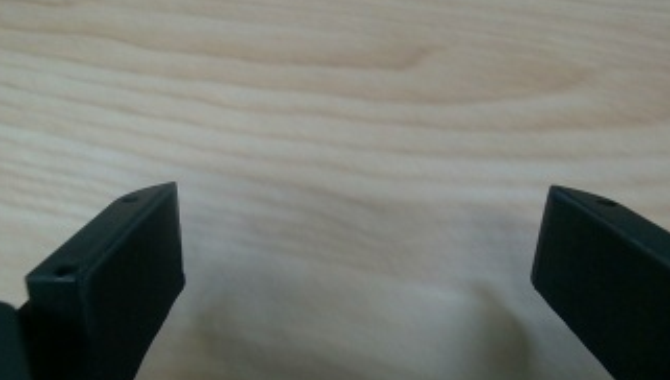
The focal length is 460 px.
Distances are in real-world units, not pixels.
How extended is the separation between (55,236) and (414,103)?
11.0 centimetres

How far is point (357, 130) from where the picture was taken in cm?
13.8

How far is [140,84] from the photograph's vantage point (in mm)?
145

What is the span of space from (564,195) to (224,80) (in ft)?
0.346

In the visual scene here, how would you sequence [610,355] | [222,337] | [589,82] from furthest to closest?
[589,82], [222,337], [610,355]

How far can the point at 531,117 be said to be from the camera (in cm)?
14.2

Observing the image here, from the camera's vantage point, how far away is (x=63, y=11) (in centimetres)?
16.2

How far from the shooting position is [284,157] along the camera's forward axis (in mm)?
132

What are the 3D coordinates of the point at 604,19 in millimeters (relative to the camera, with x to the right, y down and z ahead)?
(97, -61, 167)

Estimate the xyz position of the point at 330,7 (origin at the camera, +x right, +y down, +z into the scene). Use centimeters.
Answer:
(-0.2, -6.7, 16.7)

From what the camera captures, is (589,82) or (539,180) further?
(589,82)

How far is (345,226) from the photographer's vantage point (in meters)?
0.121

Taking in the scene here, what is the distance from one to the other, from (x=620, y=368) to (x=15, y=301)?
128mm

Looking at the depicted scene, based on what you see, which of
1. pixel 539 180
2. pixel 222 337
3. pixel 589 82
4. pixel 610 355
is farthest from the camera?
pixel 589 82

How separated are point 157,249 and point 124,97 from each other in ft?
0.266

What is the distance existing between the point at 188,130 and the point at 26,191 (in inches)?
1.90

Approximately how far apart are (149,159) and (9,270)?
45mm

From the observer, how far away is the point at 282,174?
5.06 inches

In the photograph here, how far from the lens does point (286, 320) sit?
107mm

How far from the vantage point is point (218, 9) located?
6.48 inches

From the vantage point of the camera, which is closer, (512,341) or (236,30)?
(512,341)

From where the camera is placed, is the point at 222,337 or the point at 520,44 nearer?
the point at 222,337

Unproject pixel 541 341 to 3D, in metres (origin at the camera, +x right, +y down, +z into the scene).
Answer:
(0.048, 0.035, 0.107)
